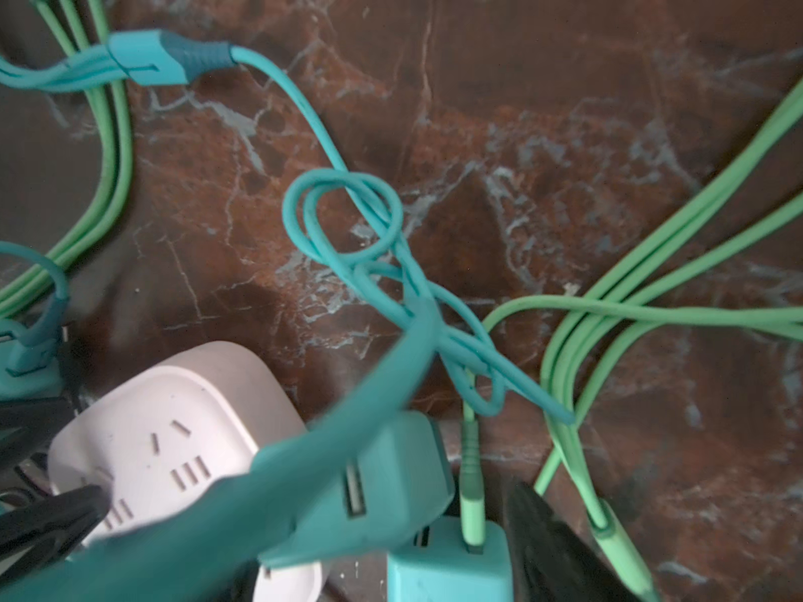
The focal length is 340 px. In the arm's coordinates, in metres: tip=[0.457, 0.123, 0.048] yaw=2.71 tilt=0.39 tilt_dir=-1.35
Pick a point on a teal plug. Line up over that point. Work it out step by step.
Teal plug: at (435, 571)
Going straight down, the gripper lands at: (400, 428)
Gap right in the picture ≈ 0.016 m
Gap up in the picture ≈ -0.033 m
Picture right, in the arm's axes = (cos(yaw), sin(yaw)) = (cos(2.71), sin(2.71)) = (-0.908, 0.418)
Picture up, in the arm's axes = (-sin(yaw), cos(yaw)) = (-0.418, -0.908)
Move = gap right × picture right + gap up × picture up = 0.016 × (-0.908, 0.418) + (-0.033) × (-0.418, -0.908) = (-0.001, 0.037) m
Goal = tip + move = (0.457, 0.123) + (-0.001, 0.037) = (0.456, 0.160) m
Distance to move = √((-0.001)² + 0.037²) = 0.037 m
Lined up before the move (within 0.02 m)? 0.037 ≥ 0.02, so no
